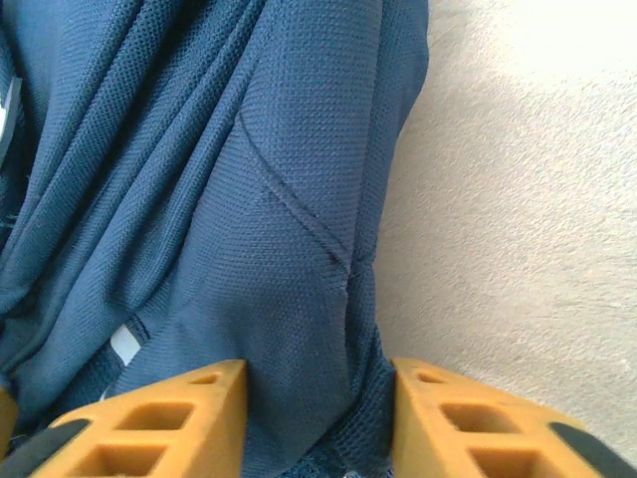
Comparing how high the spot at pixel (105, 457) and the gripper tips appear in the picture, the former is lower.
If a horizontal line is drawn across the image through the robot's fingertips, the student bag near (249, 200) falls above it.
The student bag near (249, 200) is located 4.6 centimeters from the end effector's fingertips.
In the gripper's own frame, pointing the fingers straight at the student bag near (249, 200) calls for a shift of 1.4 centimeters to the left and 4.3 centimeters up.
